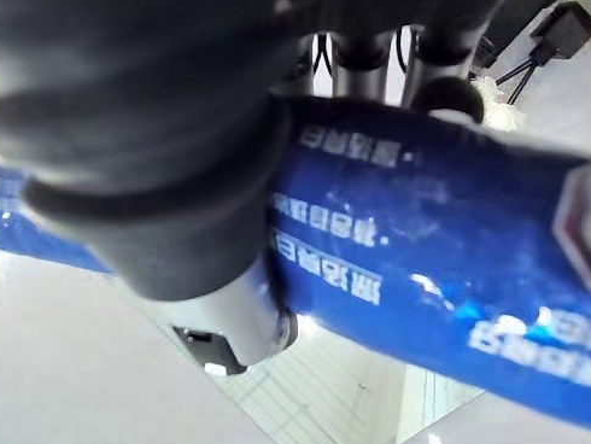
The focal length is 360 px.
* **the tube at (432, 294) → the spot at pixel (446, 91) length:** 7 cm
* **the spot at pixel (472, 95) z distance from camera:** 10 cm
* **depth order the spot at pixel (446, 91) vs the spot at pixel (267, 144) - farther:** the spot at pixel (446, 91)
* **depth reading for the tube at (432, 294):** 7 cm
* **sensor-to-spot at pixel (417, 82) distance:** 12 cm
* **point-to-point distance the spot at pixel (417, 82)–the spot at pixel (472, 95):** 2 cm
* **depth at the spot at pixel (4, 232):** 10 cm
